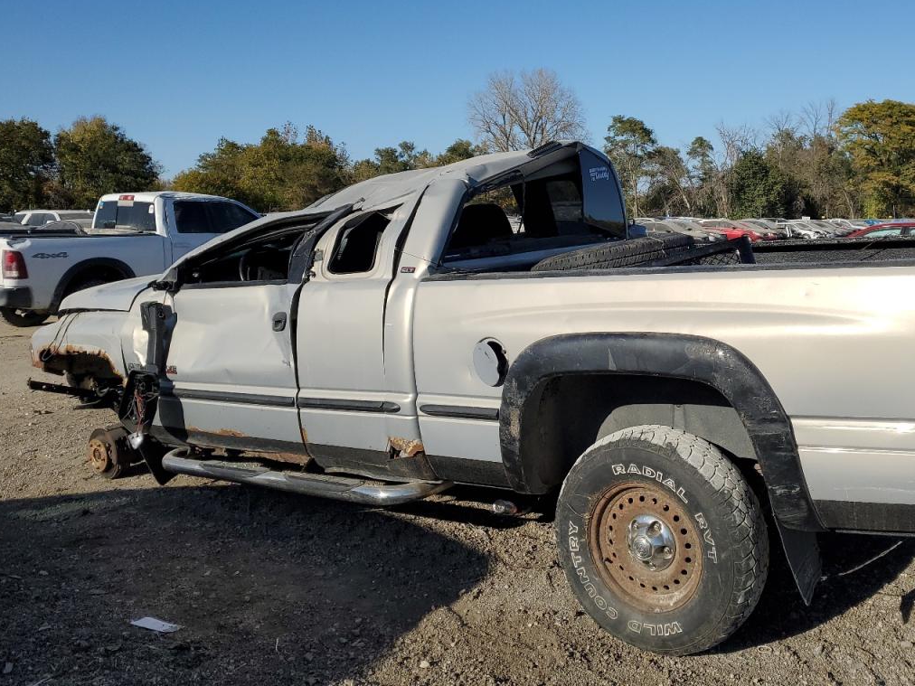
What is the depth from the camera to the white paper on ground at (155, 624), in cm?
320.7
